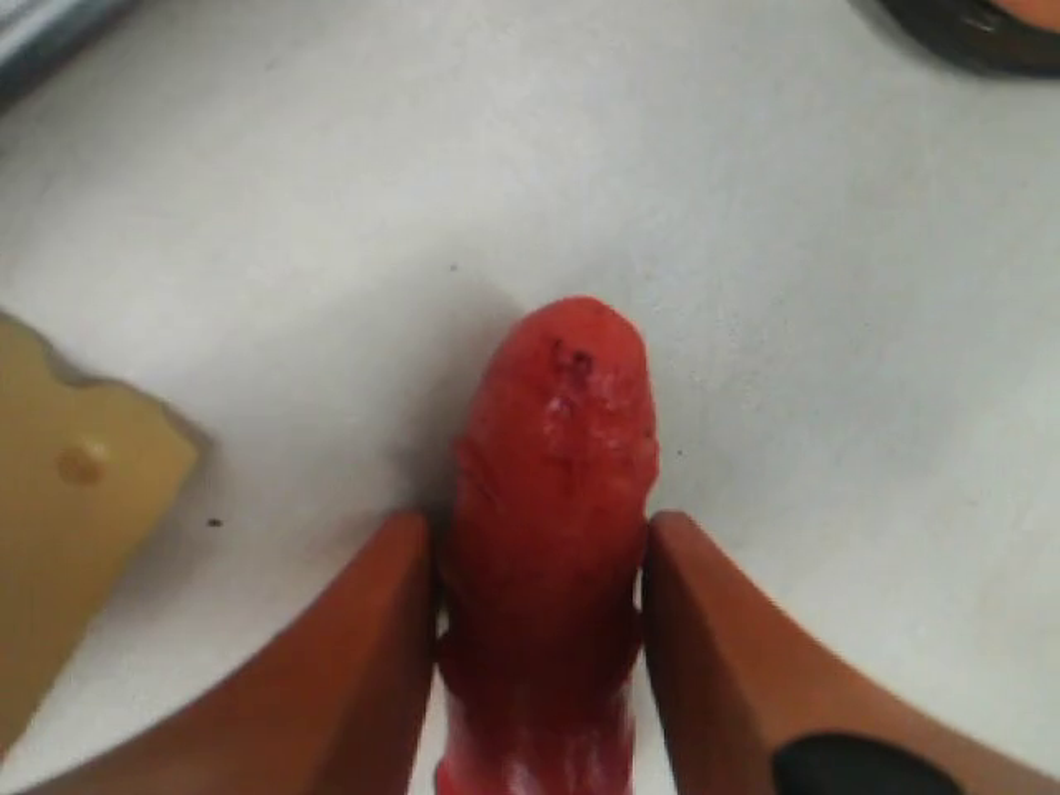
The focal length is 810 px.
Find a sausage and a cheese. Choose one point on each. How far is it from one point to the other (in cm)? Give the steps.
Sausage: pixel (555, 416), depth: about 9.6 cm
Cheese: pixel (67, 481), depth: about 9.5 cm
Gap across the image: about 5.7 cm
Depth gap = 9.6 - 9.5 = 0.1 cm
Distance = sqrt(gap across the image^2 + depth gap^2) = sqrt(5.7^2 + 0.1^2) = 5.7 cm
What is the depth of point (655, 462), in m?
0.105
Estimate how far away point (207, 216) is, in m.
0.104
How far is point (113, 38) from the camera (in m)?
0.097
